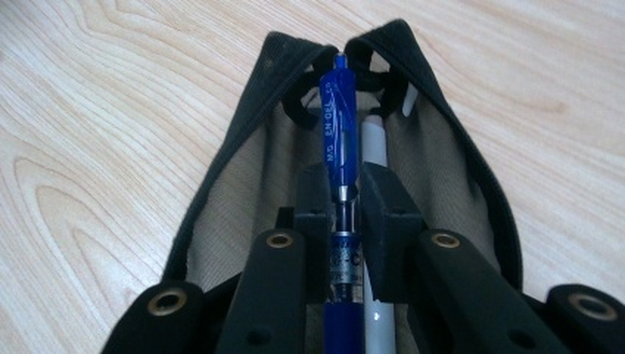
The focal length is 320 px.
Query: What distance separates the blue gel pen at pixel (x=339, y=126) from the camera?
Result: Somewhere near 4.3 inches.
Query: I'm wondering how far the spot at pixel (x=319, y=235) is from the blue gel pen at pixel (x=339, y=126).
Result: About 1.7 inches apart.
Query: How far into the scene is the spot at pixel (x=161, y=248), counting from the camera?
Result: Roughly 6.5 inches.
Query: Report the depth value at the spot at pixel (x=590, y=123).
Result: Maybe 6.8 inches.
